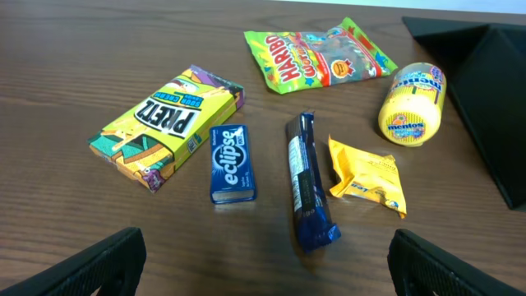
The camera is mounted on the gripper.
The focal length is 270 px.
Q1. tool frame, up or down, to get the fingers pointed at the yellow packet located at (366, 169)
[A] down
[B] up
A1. A

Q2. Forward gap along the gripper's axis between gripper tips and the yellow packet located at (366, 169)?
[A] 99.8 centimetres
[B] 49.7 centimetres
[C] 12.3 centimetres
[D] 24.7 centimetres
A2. C

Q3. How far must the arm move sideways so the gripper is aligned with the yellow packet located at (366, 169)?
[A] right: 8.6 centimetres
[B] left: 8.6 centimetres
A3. A

